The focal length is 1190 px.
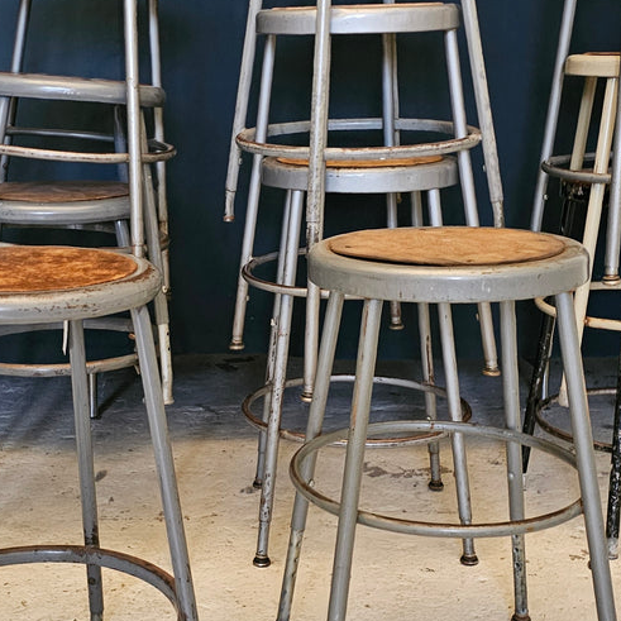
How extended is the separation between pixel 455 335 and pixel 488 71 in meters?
0.71

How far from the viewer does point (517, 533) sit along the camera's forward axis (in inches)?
64.3

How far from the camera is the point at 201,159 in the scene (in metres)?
2.94

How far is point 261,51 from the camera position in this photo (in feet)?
9.71

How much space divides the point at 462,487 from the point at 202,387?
49.4 inches

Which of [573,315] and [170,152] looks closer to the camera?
[573,315]

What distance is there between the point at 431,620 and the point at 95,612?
1.81ft

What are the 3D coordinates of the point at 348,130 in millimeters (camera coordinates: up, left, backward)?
(437, -92, -2892)

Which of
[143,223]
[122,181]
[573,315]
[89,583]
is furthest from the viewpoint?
[122,181]

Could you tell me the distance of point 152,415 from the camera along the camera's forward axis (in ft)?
5.08

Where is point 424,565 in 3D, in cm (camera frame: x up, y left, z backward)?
(-46, -21, -223)

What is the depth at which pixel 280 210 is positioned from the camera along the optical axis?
3.03 meters

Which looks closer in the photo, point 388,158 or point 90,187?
point 388,158

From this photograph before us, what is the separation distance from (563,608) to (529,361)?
1.27 m

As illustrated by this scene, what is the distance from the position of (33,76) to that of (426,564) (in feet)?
3.80

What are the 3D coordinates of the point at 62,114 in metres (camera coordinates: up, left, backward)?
(0.49, 0.62, -2.95)

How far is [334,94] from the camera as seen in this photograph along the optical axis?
2909mm

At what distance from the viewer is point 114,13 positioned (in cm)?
287

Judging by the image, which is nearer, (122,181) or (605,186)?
(605,186)

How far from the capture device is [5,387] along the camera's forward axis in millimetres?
3256

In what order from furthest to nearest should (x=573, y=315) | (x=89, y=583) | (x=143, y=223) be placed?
(x=143, y=223) → (x=89, y=583) → (x=573, y=315)

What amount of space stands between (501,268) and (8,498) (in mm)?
1386

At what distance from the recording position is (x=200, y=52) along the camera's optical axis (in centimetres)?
288
